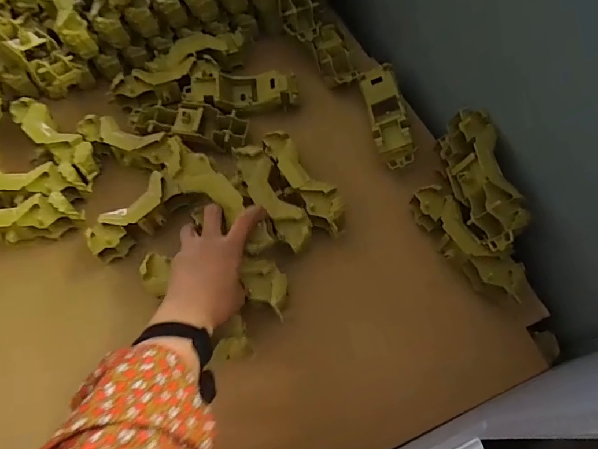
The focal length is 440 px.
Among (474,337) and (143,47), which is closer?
(474,337)

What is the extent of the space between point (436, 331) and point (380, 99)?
0.338 meters

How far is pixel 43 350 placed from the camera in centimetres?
77.6

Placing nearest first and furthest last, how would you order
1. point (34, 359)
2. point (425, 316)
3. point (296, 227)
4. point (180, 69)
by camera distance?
point (296, 227) < point (425, 316) < point (180, 69) < point (34, 359)

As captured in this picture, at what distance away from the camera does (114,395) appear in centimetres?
31.5

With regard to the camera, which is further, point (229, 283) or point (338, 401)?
point (338, 401)

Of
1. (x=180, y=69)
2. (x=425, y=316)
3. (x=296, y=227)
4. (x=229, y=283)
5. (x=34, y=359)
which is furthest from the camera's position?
(x=34, y=359)

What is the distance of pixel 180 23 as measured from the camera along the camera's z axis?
70.1 centimetres

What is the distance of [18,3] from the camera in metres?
0.767

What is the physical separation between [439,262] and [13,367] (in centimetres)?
71.7

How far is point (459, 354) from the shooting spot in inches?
22.49

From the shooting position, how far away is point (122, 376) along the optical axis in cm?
32.9

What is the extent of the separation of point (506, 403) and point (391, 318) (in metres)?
0.173

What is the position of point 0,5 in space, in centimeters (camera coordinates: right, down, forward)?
(-51.0, -37.4, 75.3)

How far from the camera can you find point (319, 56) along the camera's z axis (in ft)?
2.276

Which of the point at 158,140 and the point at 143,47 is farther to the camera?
the point at 143,47

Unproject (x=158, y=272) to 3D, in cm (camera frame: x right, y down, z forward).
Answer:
(-16.8, 5.8, 52.9)

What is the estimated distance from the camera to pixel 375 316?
2.085ft

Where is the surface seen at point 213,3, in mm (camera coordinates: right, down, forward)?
(-135, -349, 696)

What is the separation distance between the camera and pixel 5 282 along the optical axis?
2.387 feet

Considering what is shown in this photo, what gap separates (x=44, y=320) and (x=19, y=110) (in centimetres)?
36.4

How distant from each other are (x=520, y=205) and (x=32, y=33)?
0.730m

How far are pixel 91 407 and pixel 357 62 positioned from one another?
1.998 ft
